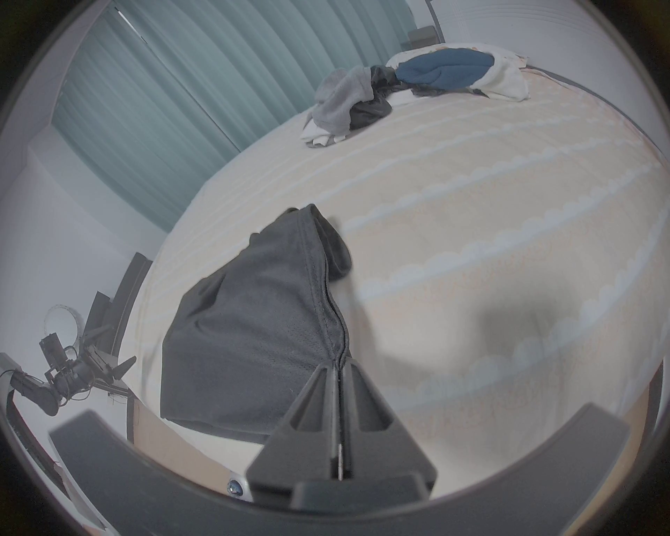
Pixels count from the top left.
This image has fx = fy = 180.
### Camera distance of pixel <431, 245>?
~12.9 centimeters

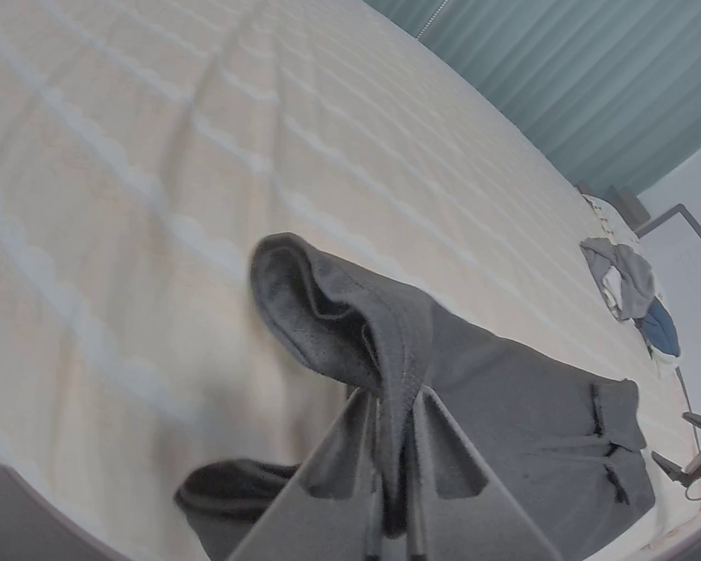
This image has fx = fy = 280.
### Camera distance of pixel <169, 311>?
~12.9 centimeters

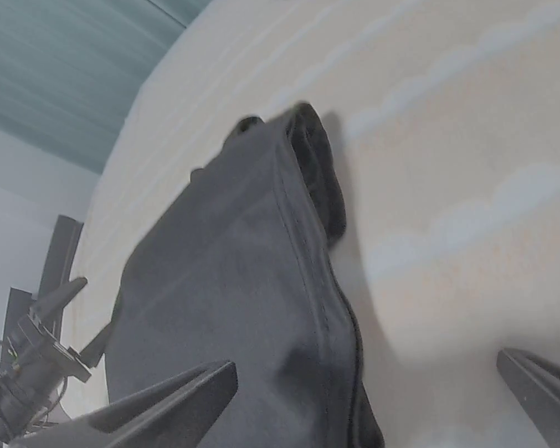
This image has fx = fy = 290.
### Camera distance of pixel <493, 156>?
~8.4 centimeters

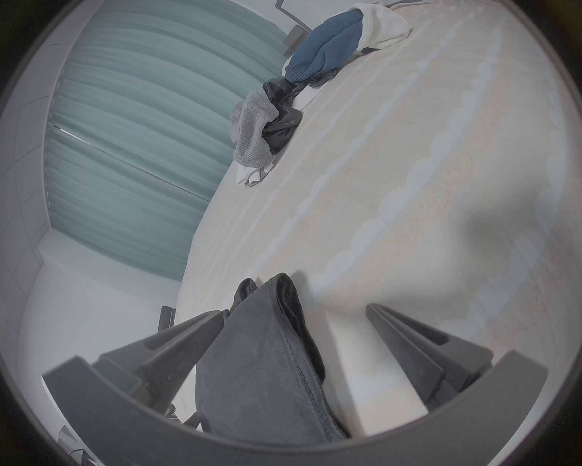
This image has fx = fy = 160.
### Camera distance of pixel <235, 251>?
~27.7 centimeters

